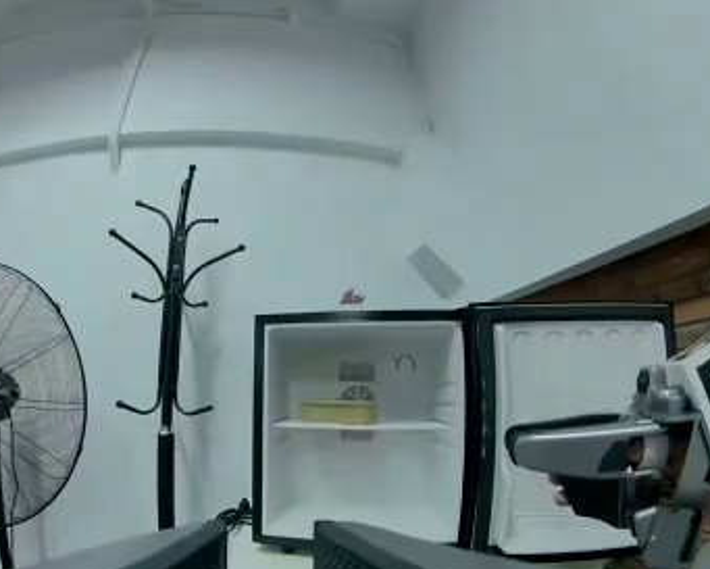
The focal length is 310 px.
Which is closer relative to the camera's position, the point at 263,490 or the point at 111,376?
the point at 263,490

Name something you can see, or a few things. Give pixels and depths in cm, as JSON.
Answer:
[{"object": "container", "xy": [338, 411], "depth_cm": 60.3}]

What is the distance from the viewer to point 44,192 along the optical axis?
95.1cm

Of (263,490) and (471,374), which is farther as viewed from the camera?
(471,374)

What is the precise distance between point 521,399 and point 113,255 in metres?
1.28

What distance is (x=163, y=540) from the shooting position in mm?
64

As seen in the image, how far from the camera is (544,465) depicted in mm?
190

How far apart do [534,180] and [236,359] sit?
1.15m

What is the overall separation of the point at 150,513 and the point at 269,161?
143.8 centimetres

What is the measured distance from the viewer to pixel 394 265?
1.31 metres

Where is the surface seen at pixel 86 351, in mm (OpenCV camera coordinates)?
(-907, 180, 811)

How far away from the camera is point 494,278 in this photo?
1.16 m

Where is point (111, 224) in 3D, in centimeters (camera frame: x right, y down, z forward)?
(-89.4, -28.7, 99.9)

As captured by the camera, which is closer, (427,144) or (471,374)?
(471,374)

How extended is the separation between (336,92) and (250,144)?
52.2 cm

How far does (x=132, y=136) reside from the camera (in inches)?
43.96

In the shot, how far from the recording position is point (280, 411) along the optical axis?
632 millimetres

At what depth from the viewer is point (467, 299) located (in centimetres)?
125.7
